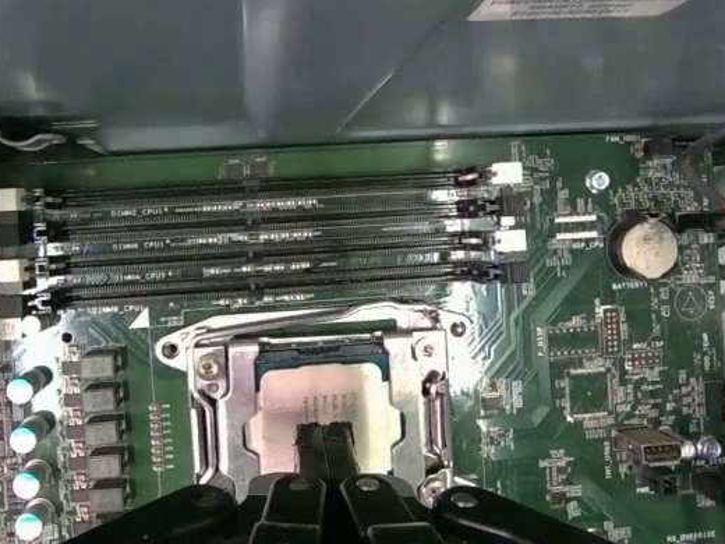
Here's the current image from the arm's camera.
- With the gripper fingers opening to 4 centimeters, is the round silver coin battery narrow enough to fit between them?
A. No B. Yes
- B
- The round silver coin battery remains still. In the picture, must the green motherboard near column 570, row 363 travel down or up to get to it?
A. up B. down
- A
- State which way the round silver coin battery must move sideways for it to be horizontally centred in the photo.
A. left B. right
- A
